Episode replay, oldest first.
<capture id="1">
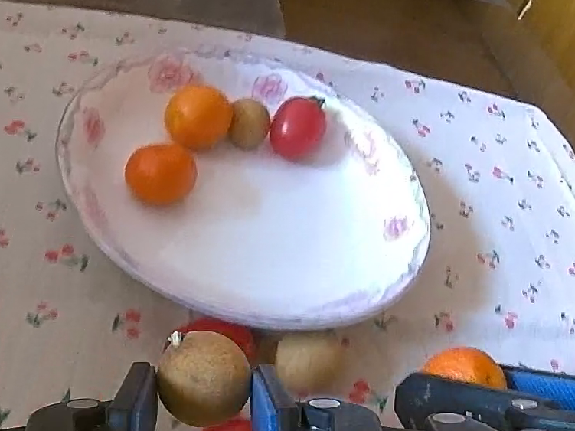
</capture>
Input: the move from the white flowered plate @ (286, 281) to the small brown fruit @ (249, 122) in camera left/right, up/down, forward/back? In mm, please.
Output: 14 mm left, 84 mm up and 37 mm forward
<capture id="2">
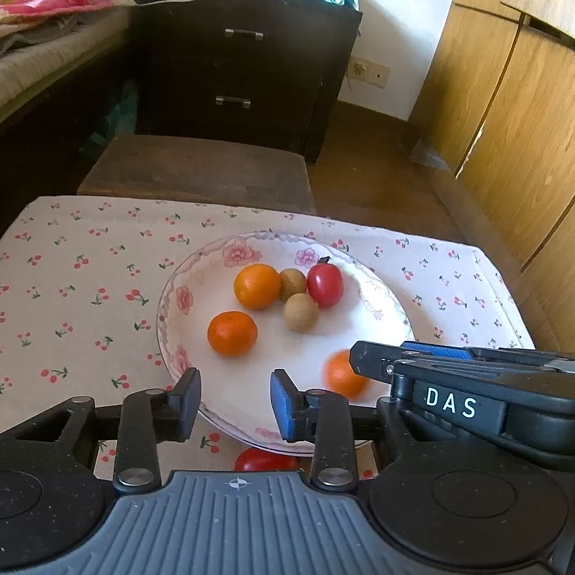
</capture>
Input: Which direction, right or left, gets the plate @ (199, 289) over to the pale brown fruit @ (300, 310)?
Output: Right
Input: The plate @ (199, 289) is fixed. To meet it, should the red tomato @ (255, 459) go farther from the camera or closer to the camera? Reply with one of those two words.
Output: Farther
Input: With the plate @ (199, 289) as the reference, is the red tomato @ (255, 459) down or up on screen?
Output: Down
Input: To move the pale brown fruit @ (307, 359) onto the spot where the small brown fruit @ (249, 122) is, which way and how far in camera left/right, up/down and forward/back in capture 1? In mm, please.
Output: 17 mm left, 113 mm up and 77 mm forward
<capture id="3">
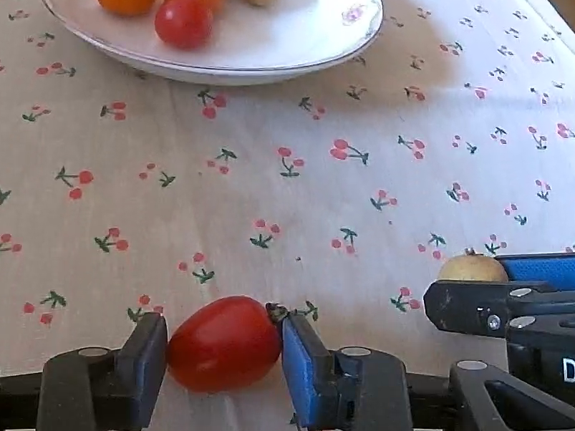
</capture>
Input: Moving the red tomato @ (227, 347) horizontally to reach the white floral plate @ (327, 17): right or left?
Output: Right
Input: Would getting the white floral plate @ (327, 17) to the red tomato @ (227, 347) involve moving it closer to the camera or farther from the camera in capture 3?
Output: Closer
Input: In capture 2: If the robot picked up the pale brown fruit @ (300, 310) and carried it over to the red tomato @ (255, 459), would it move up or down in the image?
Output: Down
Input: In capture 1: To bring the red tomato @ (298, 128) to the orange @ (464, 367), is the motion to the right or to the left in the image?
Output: Right
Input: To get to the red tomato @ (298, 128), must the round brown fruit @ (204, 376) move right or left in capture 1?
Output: Right
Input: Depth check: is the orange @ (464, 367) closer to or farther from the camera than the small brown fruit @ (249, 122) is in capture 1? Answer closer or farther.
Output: Closer
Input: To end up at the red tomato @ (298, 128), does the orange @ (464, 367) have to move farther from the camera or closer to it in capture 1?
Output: Farther
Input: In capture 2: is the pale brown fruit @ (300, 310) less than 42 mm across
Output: Yes
